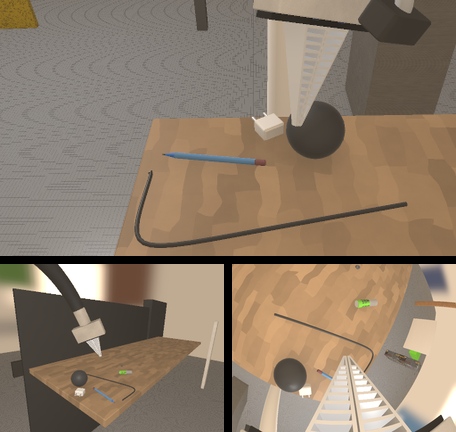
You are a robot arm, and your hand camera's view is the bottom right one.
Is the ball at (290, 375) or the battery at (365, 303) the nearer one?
The ball.
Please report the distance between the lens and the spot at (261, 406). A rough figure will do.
893mm.
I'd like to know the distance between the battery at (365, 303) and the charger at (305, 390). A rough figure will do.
278mm.
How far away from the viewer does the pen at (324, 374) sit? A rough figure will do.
242mm.
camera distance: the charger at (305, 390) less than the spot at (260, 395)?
Yes.
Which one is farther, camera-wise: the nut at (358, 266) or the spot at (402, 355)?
The spot at (402, 355).
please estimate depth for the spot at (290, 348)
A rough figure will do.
196mm.
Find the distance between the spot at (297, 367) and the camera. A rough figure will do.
160mm.
